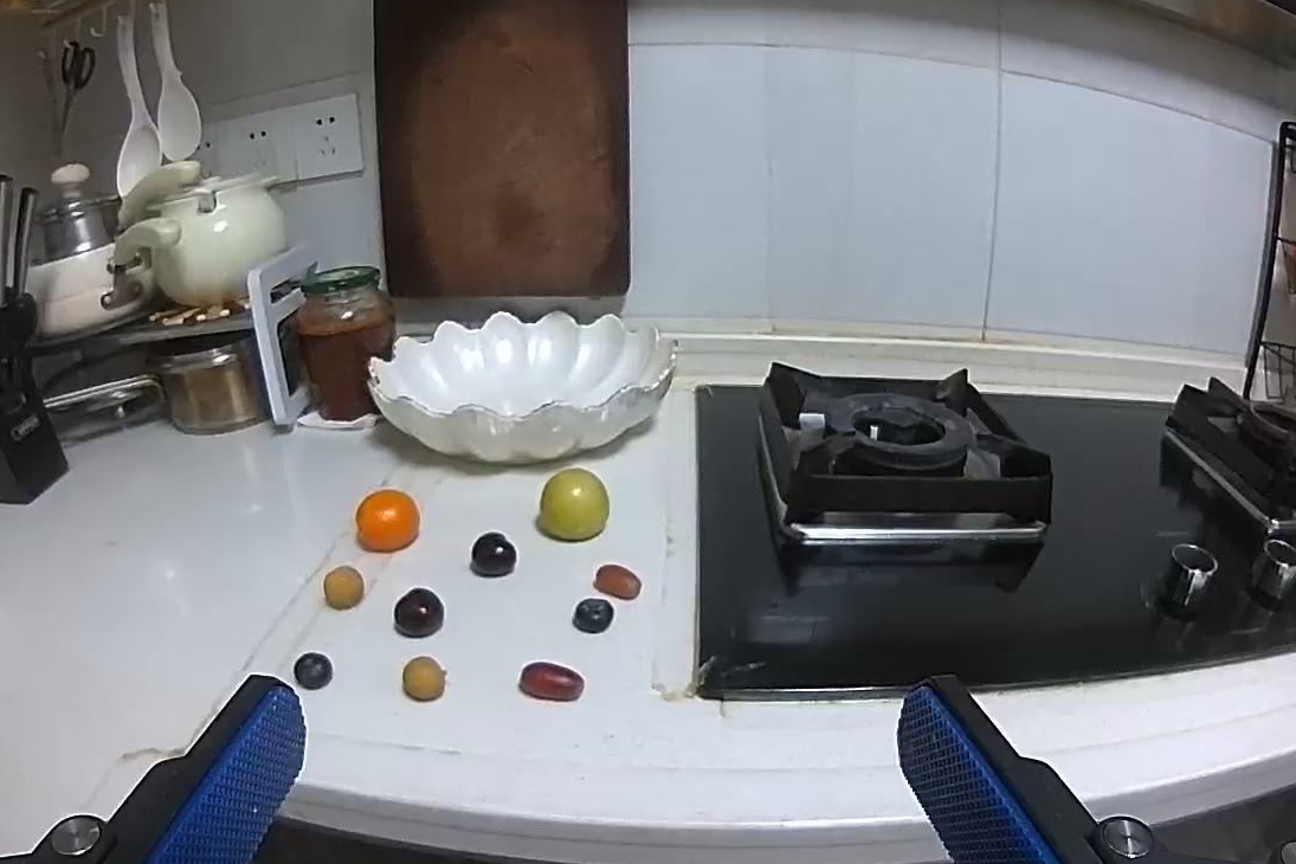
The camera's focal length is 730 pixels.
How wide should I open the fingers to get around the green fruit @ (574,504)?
Maybe 4.8 centimeters.
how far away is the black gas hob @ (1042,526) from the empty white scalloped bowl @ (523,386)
Looks like 50.6 centimeters.
